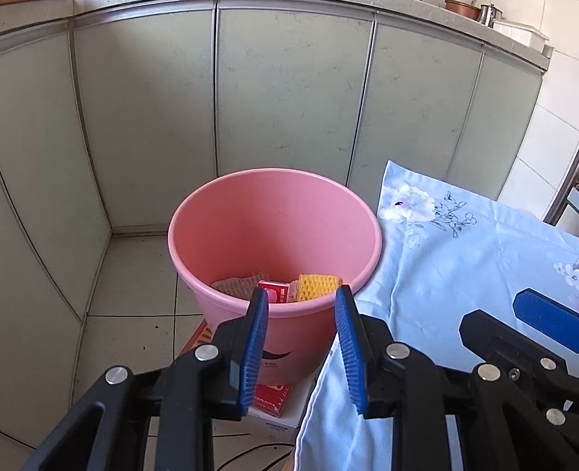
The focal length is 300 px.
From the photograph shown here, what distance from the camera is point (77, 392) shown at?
0.516 metres

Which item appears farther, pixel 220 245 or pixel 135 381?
pixel 220 245

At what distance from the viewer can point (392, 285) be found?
0.270 metres

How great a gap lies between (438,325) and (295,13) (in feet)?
2.288

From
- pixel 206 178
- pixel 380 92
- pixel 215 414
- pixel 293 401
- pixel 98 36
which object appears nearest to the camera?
pixel 215 414

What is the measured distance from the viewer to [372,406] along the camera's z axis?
0.221 feet

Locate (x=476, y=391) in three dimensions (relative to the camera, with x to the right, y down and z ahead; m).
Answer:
(0.047, 0.041, 0.059)

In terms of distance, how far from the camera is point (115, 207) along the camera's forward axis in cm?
83.4

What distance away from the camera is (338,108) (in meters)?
0.766

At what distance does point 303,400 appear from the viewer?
423mm

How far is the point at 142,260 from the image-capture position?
2.873 ft

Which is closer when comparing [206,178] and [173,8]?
[173,8]

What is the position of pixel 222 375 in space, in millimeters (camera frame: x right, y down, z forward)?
(-19, 38, 76)

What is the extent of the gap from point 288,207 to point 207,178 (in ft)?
1.616

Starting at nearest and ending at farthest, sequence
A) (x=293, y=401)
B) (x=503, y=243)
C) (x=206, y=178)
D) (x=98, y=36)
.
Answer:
(x=503, y=243) < (x=293, y=401) < (x=98, y=36) < (x=206, y=178)

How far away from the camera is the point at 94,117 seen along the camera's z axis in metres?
0.637

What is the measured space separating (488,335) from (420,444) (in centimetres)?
7.9

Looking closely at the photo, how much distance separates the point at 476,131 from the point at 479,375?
1093mm

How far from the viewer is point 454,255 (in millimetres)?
312

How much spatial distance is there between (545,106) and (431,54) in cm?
58.7

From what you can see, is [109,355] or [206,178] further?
[206,178]

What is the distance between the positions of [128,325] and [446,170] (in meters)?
1.133

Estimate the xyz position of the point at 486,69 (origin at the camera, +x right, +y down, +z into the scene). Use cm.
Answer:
(63.2, -52.9, 71.9)
